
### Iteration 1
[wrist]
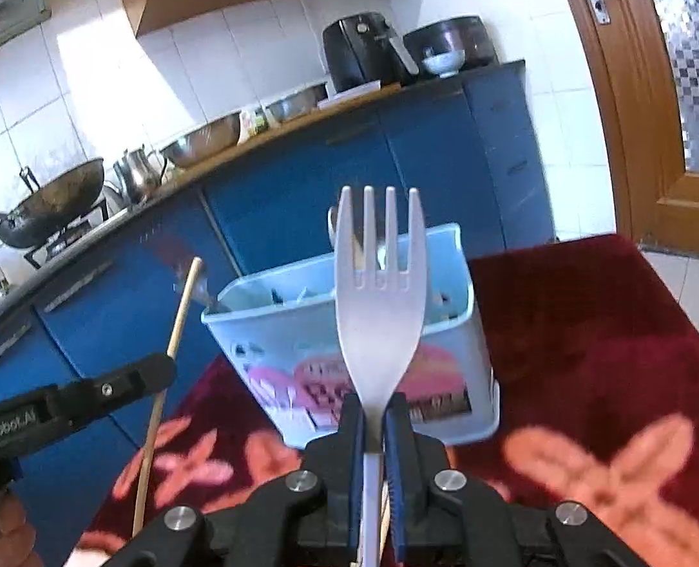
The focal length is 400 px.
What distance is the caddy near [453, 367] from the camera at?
235 mm.

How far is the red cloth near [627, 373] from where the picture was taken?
246 mm.

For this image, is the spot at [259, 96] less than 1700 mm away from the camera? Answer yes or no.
Yes.


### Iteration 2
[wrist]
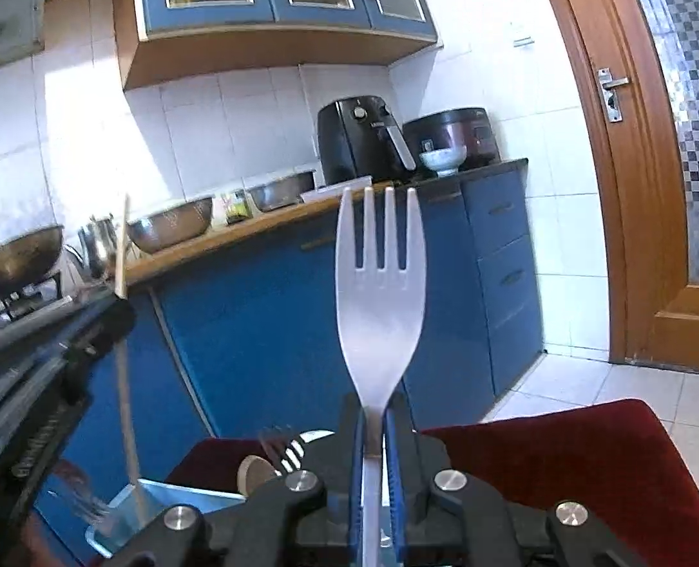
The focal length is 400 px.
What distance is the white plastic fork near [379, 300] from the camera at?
113 mm.

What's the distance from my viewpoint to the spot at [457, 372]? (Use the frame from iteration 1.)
237 mm.

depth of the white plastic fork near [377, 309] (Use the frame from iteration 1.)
118 mm.

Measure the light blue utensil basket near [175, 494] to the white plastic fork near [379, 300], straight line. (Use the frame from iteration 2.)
179 mm.

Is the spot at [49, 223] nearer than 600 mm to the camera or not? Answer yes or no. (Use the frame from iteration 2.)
No.

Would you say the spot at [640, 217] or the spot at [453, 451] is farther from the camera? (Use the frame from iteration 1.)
The spot at [640, 217].

